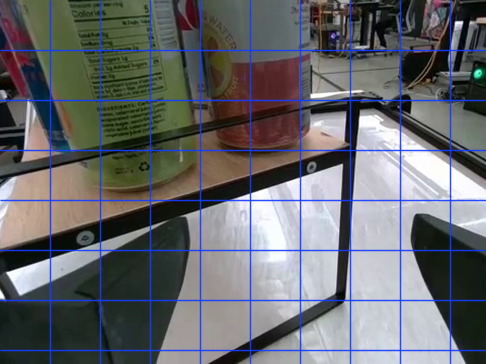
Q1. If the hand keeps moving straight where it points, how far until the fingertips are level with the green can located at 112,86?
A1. 2.2 inches

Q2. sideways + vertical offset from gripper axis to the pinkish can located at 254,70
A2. 0.7 inches to the left, 1.9 inches up

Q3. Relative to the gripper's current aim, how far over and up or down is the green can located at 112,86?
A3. 3.2 inches to the left, 1.7 inches up

